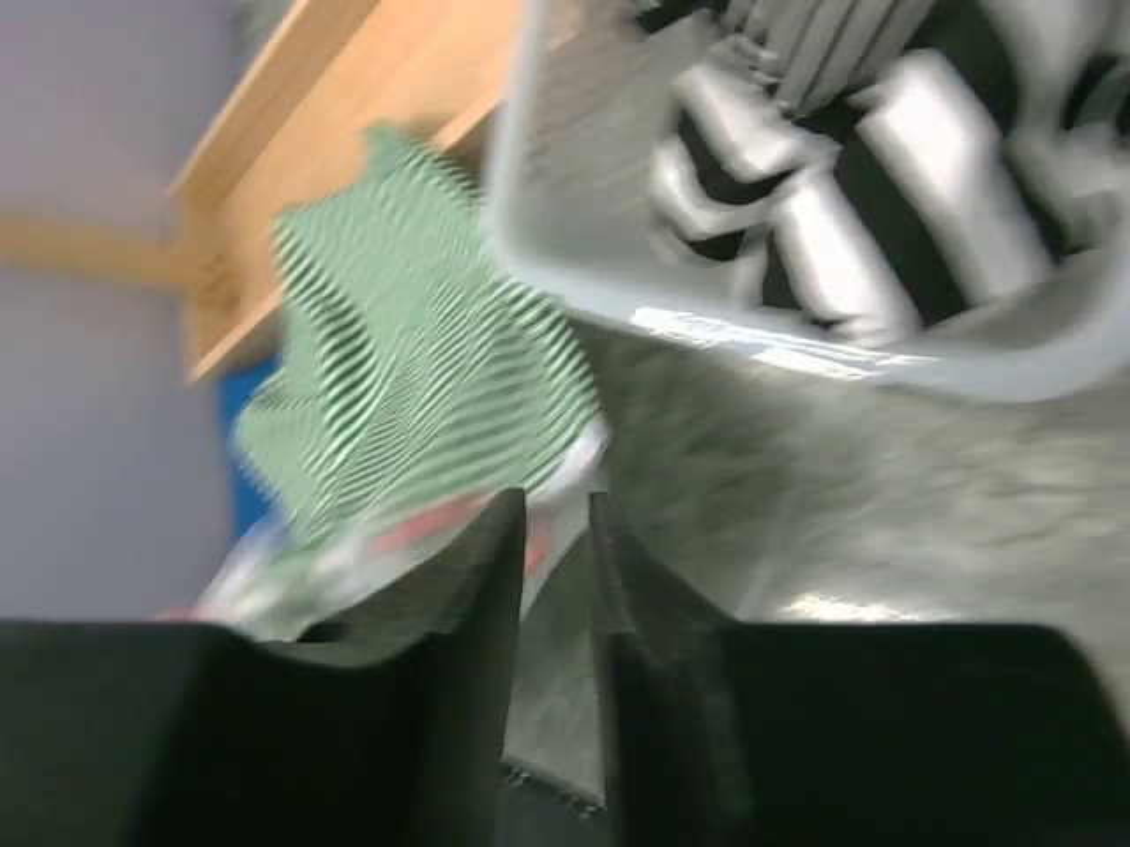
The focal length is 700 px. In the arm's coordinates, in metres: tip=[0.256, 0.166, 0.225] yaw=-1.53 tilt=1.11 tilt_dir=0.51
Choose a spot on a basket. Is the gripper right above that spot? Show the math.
Basket: pixel (587, 110)
Where the gripper would land: (899, 481)
Error right in the picture ~ -0.116 m
Error up in the picture ~ 0.180 m
Picture right, in the arm's axes = (cos(yaw), sin(yaw)) = (cos(-1.53), sin(-1.53)) = (0.041, -0.999)
Picture up, in the arm's axes = (-sin(yaw), cos(yaw)) = (0.999, 0.041)
Move = error right * picture right + error up * picture up = -0.116 * (0.041, -0.999) + 0.180 * (0.999, 0.041) = (0.175, 0.123) m
Goal = tip + move = (0.256, 0.166) + (0.175, 0.123) = (0.431, 0.289) m
Distance to move = sqrt(0.175**2 + 0.123**2) = 0.214 m
Lined up (within 0.02 m)? 0.214 >= 0.02, so no
